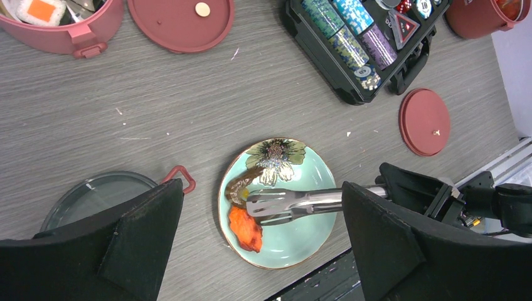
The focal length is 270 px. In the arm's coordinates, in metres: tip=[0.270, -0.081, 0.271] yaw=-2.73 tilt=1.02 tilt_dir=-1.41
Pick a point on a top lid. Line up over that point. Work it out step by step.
Top lid: at (187, 25)
Going straight down, the gripper lands at: (197, 181)
Offset right in the picture ≈ -0.021 m
Offset up in the picture ≈ 0.223 m
Picture right, in the arm's axes = (cos(yaw), sin(yaw)) = (cos(-2.73), sin(-2.73)) = (-0.916, -0.400)
Picture up, in the arm's axes = (-sin(yaw), cos(yaw)) = (0.400, -0.916)
Move = offset right × picture right + offset up × picture up = -0.021 × (-0.916, -0.400) + 0.223 × (0.400, -0.916) = (0.108, -0.196) m
Goal = tip + move = (0.270, -0.081) + (0.108, -0.196) = (0.378, -0.277) m
Length of the move = √(0.108² + (-0.196)²) = 0.224 m
Lined up to begin with (within 0.02 m)? 0.224 ≥ 0.02, so no
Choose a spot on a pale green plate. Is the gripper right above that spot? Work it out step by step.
Pale green plate: at (294, 238)
Going straight down, the gripper lands at: (197, 181)
Offset right in the picture ≈ 0.151 m
Offset up in the picture ≈ -0.091 m
Picture right, in the arm's axes = (cos(yaw), sin(yaw)) = (cos(-2.73), sin(-2.73)) = (-0.916, -0.400)
Picture up, in the arm's axes = (-sin(yaw), cos(yaw)) = (0.400, -0.916)
Move = offset right × picture right + offset up × picture up = 0.151 × (-0.916, -0.400) + (-0.091) × (0.400, -0.916) = (-0.175, 0.023) m
Goal = tip + move = (0.270, -0.081) + (-0.175, 0.023) = (0.095, -0.058) m
Length of the move = √((-0.175)² + 0.023²) = 0.177 m
Lined up (within 0.02 m)? 0.177 ≥ 0.02, so no
